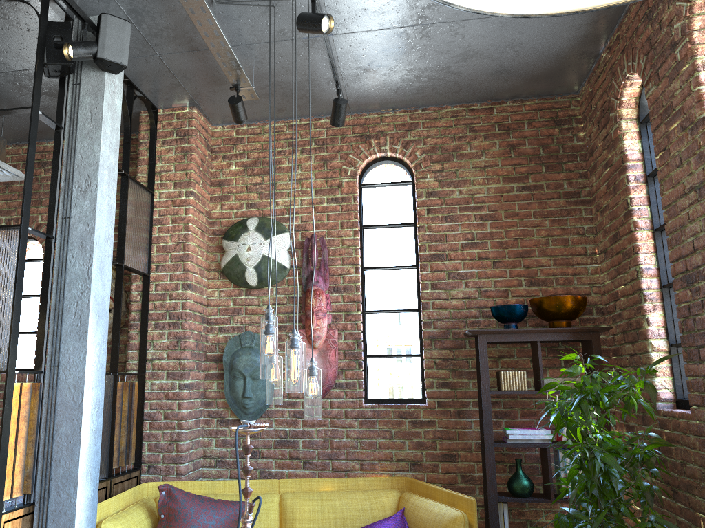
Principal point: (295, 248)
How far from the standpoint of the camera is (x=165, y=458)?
12.7 ft

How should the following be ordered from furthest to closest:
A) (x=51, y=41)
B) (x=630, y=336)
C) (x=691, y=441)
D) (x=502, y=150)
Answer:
(x=502, y=150) → (x=630, y=336) → (x=51, y=41) → (x=691, y=441)

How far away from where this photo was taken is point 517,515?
375 centimetres

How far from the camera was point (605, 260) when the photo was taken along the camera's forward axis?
3.83 metres

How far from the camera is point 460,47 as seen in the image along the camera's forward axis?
11.9ft

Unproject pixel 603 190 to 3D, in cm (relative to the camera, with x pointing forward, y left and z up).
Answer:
(379, -193, 36)

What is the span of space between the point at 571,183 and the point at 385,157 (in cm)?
128

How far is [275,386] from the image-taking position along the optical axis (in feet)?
9.06

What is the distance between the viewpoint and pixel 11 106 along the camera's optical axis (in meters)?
4.37

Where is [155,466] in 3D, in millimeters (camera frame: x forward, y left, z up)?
(3880, 890, -1397)

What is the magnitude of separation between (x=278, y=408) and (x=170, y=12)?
103 inches

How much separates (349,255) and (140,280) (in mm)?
1466

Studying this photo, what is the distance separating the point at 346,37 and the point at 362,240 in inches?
57.7

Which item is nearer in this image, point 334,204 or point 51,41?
point 51,41

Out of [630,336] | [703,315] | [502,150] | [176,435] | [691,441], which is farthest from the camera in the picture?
[502,150]

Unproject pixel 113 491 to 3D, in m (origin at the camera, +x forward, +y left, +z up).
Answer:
(3.54, 1.06, -1.42)

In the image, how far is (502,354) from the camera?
13.0 feet

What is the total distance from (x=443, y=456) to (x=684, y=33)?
2706 mm

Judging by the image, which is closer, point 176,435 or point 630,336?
point 630,336

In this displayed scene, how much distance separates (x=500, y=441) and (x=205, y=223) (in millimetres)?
2475

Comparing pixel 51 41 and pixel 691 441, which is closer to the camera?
pixel 691 441

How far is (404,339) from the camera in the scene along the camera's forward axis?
423 cm

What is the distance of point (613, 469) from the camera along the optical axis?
101 inches
